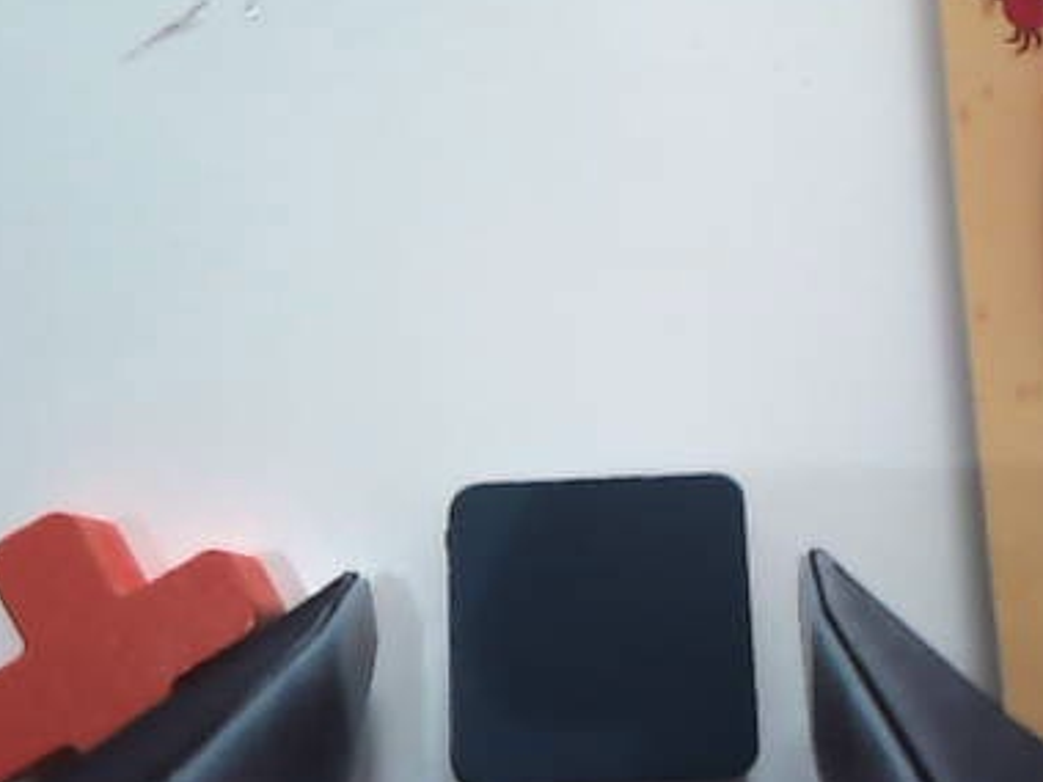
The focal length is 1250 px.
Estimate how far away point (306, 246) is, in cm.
16.4
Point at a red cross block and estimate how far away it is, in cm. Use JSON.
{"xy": [111, 634], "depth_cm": 13.8}
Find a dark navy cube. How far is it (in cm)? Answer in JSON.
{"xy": [601, 593], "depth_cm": 11.5}
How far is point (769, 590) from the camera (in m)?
0.156
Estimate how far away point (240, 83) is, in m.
0.168
